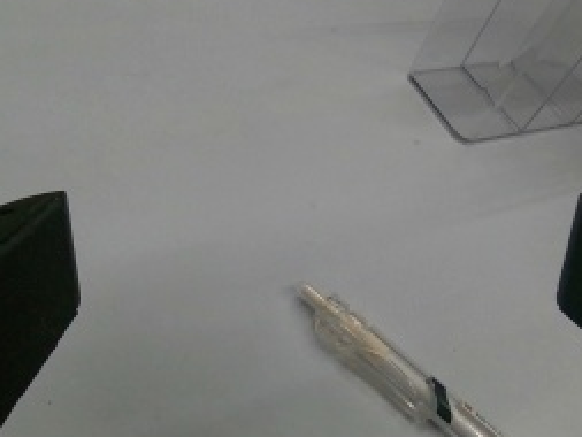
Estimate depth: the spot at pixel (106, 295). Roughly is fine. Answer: Roughly 17 centimeters
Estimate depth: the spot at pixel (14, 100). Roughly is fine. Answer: Roughly 21 centimeters
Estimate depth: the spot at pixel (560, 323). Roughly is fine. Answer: Roughly 21 centimeters
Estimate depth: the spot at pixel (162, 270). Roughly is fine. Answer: Roughly 18 centimeters
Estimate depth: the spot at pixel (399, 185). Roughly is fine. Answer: Roughly 23 centimeters
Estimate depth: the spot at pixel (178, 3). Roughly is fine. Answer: Roughly 28 centimeters
